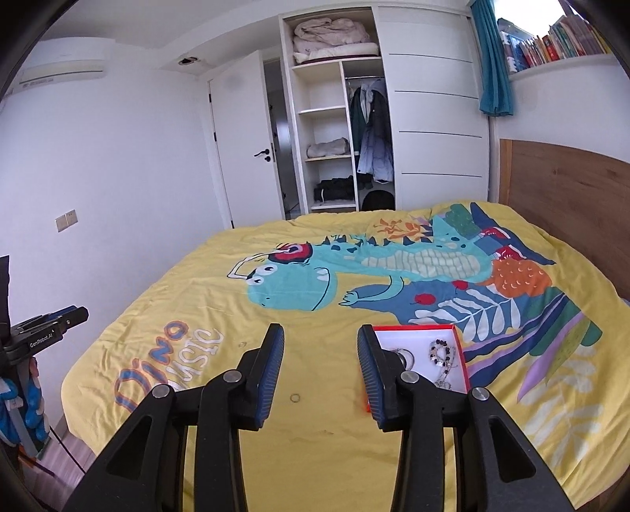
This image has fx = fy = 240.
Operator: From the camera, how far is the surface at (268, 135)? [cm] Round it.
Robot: About 180 centimetres.
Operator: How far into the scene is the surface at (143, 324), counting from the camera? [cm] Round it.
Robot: I'd say 70 centimetres.
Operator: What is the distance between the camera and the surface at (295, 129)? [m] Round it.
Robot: It's roughly 1.49 metres from the lens.
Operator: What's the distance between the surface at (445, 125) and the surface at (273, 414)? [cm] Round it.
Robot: The distance is about 181 centimetres.
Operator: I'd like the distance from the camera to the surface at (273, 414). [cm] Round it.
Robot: I'd say 41 centimetres.
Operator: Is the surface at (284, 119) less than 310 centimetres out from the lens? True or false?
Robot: true
